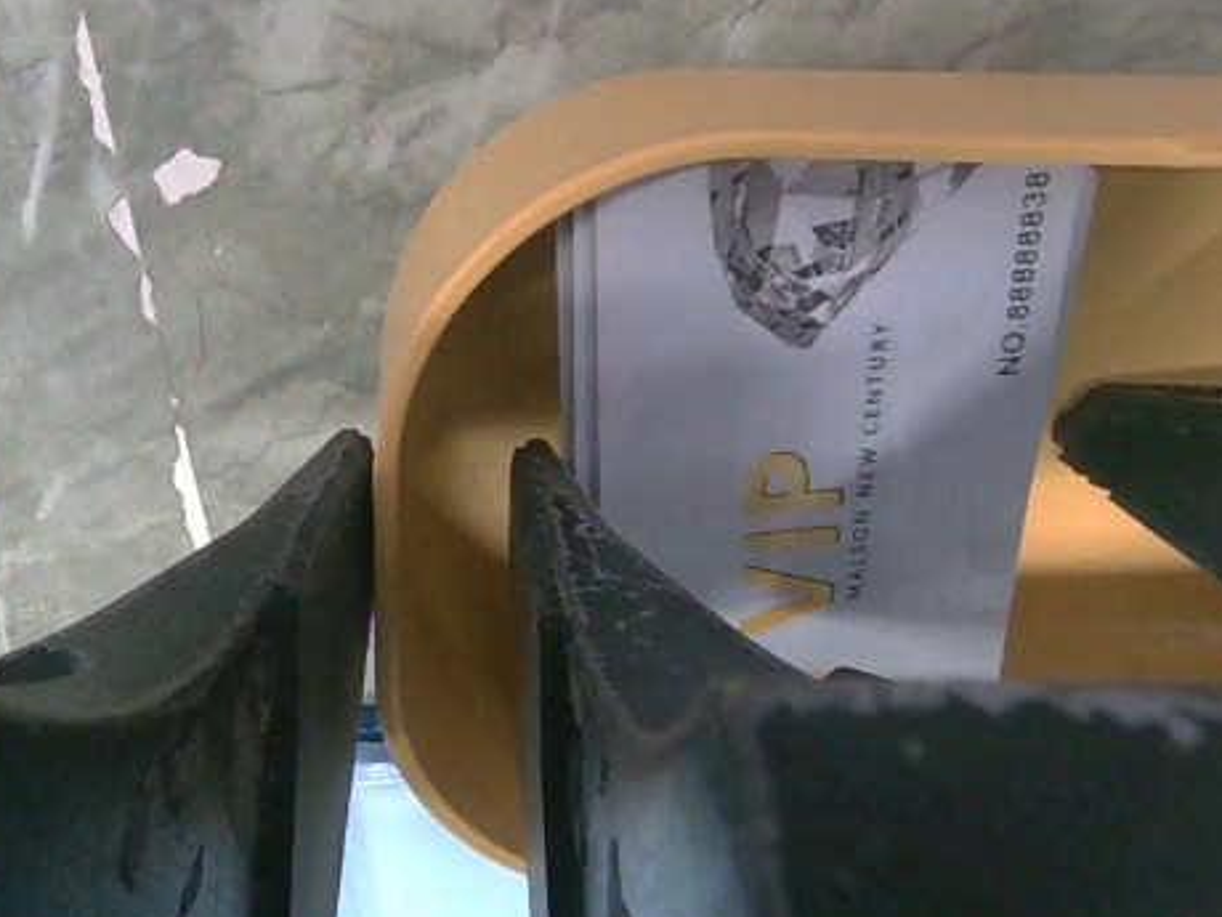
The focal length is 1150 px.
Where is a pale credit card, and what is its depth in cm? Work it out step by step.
Location: (811, 320)
Endpoints: (566, 412), (1044, 422)
Apparent size = √((1044 - 566)² + (422 - 412)²) = 478 px
Physical size ≈ 5.7 cm
Depth = focal length × physical size / apparent size = 1150 × 5.7 / 478 = 13.7 cm
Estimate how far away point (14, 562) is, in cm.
17.2
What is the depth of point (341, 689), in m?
0.11
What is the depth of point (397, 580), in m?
0.13
